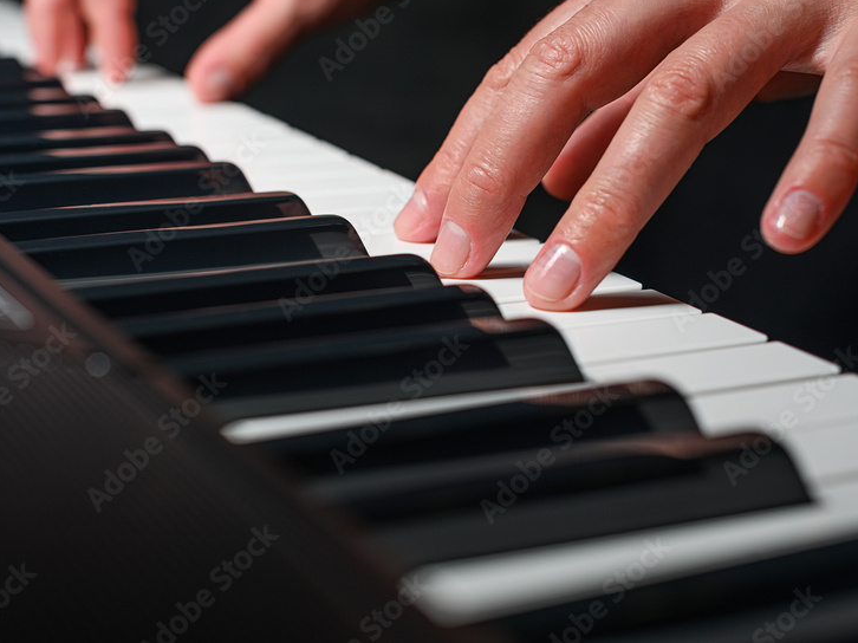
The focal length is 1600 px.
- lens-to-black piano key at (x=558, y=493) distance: 230 mm
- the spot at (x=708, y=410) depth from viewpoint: 257 mm
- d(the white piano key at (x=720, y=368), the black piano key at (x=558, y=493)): 55 mm
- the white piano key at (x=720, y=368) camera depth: 274 mm
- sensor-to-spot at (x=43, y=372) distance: 253 mm
